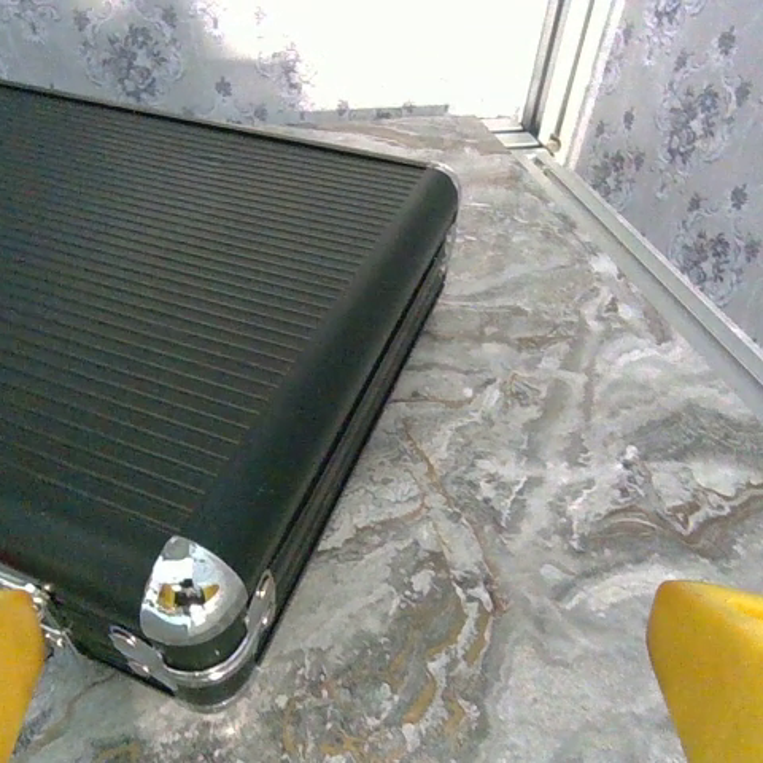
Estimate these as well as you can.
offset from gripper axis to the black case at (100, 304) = 2.7 inches left, 0.6 inches up
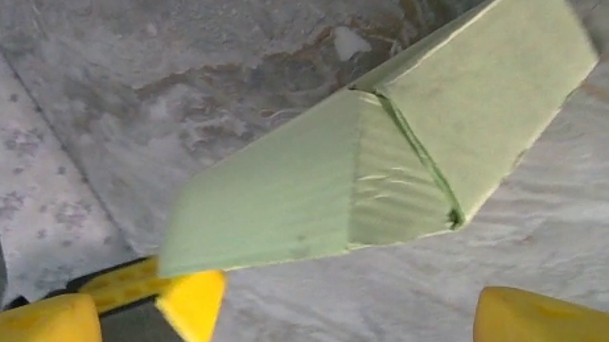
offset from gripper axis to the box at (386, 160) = 0.9 inches right, 0.5 inches up
